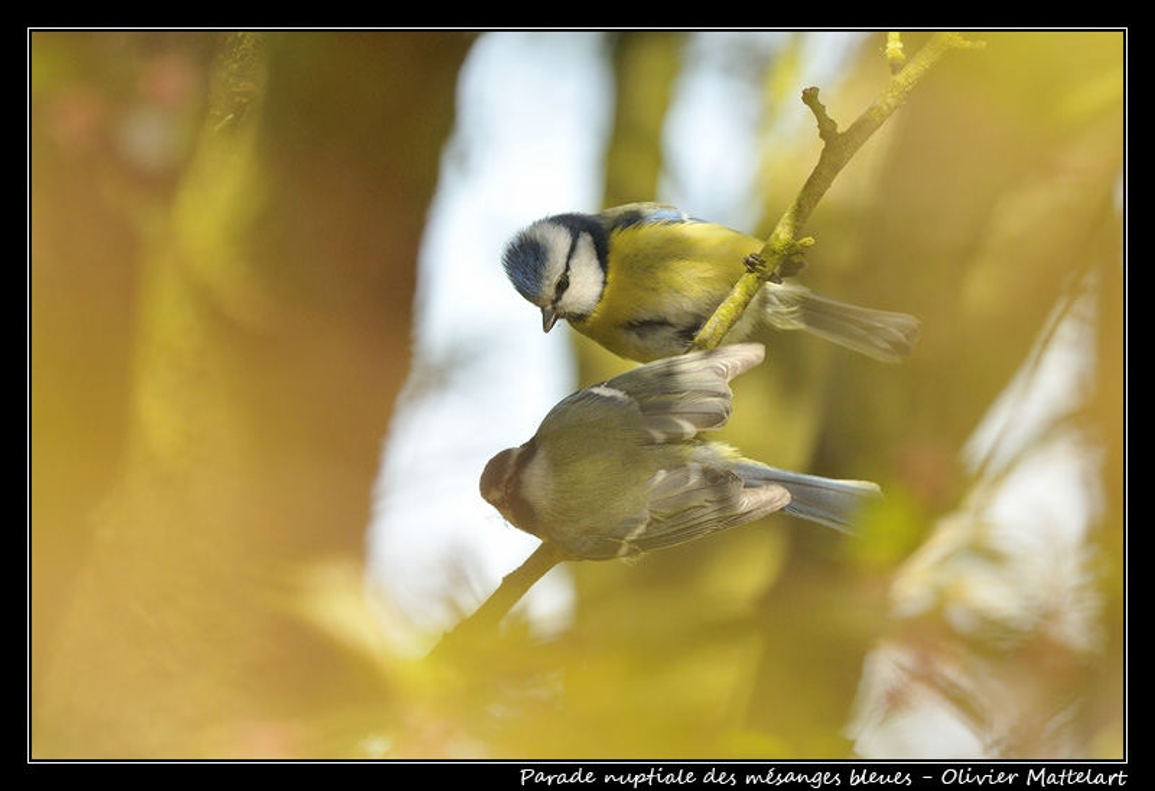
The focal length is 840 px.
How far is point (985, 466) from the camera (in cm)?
28.9
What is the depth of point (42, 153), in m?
0.273
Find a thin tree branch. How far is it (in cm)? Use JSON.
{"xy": [747, 289], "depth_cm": 24.3}
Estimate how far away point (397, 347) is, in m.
0.292
